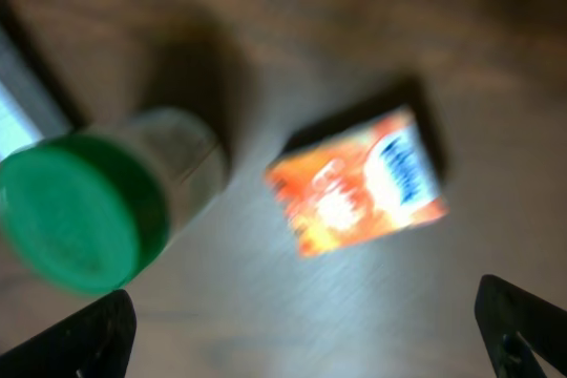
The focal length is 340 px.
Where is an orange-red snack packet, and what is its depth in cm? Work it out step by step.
Position in the image: (356, 187)
Endpoints: (335, 136), (375, 236)
Span in pixels = √((375 - 335)² + (236 - 136)²) = 108 px
Actual span ≈ 5.3 cm
Distance = focal length · actual span / span in pixels = 340 · 5.3 / 108 = 16.7 cm
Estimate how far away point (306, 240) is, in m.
0.176
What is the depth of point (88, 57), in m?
0.192
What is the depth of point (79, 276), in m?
0.143
